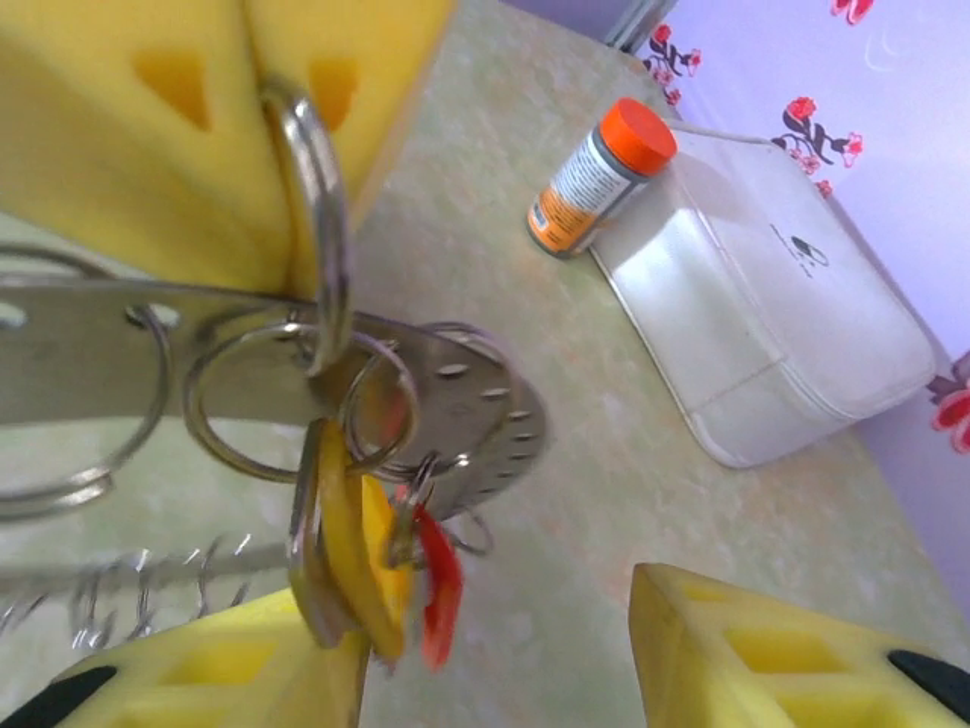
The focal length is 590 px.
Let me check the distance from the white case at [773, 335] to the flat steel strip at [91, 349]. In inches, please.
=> 15.2 inches.
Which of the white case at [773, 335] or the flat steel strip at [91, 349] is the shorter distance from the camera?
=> The flat steel strip.
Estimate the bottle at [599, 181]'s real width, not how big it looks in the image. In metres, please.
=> 0.047 metres.
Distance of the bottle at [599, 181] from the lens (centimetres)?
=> 38.9 centimetres.
